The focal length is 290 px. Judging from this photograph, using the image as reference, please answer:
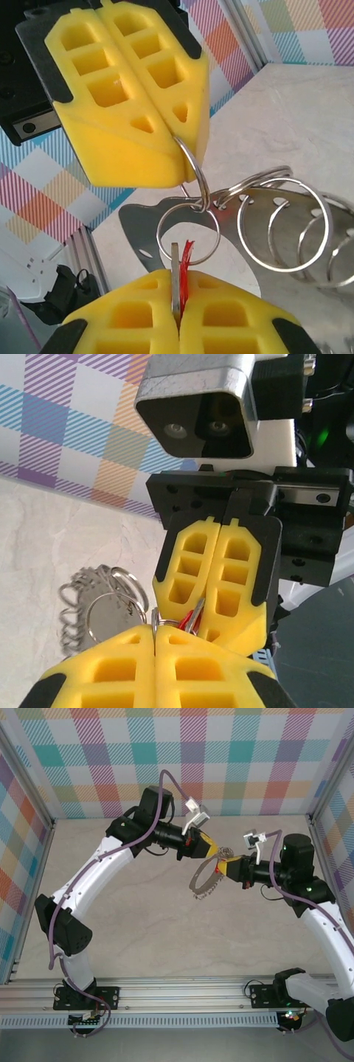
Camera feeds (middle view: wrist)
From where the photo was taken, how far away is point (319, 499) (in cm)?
14.4

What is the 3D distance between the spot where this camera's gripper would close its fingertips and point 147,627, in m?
0.008

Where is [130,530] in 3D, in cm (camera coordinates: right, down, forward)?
(-10.3, -0.1, 63.2)

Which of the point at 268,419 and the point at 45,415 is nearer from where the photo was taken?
the point at 268,419

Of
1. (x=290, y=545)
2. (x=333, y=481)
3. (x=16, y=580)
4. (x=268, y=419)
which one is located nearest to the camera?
(x=268, y=419)

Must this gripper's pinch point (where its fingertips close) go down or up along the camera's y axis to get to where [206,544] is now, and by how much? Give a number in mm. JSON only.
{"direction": "up", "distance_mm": 30}

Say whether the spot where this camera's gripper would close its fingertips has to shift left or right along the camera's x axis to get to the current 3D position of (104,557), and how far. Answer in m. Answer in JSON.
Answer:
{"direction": "left", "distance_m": 0.134}

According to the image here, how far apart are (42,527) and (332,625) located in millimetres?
683

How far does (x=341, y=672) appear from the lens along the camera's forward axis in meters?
0.62

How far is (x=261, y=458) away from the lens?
146 mm

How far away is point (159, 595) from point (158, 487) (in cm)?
6.2

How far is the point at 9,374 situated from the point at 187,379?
0.56 m

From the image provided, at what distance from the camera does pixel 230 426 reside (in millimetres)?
110

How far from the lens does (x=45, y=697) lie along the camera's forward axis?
0.175 feet

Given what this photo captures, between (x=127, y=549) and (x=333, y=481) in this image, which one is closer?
(x=333, y=481)

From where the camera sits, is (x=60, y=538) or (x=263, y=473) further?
(x=60, y=538)

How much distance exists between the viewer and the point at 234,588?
123 mm

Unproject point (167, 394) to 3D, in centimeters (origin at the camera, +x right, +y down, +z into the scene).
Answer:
(-0.4, -4.8, 10.2)

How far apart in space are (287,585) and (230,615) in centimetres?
34.6

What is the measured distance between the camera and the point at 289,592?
1.440 feet

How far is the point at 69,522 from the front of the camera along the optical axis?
57.4cm

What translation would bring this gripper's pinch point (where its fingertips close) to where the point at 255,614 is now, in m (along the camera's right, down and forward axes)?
(0.038, -0.003, 0.024)

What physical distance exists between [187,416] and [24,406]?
57.3cm

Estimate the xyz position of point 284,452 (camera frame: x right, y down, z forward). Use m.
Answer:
(0.049, -0.036, 0.138)

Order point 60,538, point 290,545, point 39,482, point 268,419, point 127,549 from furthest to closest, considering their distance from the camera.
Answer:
point 39,482, point 127,549, point 60,538, point 290,545, point 268,419

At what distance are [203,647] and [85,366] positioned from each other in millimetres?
570

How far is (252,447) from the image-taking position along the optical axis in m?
0.12
